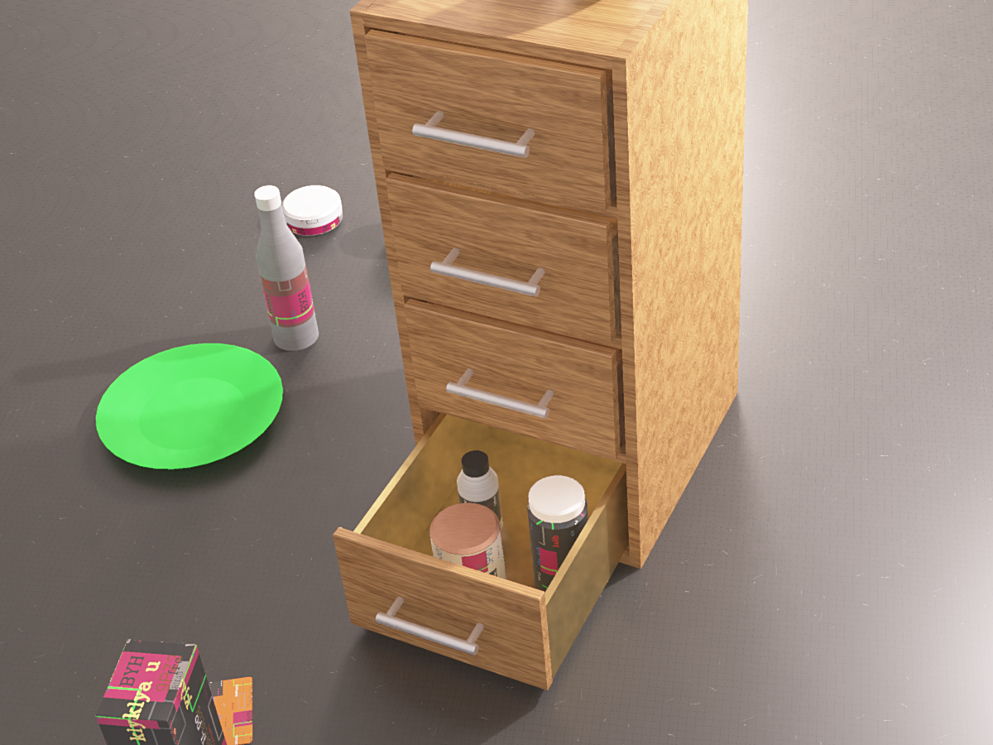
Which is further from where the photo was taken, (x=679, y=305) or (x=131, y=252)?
(x=131, y=252)

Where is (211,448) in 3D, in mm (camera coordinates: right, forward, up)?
(-350, 1989, -93)

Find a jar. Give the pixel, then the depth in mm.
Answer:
(554, 524), 1673 mm

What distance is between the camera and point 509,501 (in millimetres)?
1869

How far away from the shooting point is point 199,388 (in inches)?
82.03

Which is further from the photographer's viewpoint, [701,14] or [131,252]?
[131,252]

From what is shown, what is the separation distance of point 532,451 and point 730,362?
26.0 centimetres

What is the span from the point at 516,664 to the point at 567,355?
1.054 ft

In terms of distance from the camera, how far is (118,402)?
81.08 inches

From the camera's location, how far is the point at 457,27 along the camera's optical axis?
1.44 m

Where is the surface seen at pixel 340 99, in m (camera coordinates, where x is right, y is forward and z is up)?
(-0.251, 2.608, 0.440)

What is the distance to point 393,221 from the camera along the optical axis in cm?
161.1

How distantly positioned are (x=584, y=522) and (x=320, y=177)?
0.95 meters

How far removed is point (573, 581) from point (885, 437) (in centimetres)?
48.6

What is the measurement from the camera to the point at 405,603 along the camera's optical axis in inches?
66.03

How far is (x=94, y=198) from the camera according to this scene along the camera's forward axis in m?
2.45

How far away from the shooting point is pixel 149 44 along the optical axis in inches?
110.18

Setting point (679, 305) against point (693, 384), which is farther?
point (693, 384)

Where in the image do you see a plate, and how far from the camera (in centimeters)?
(189, 406), 205.9 centimeters
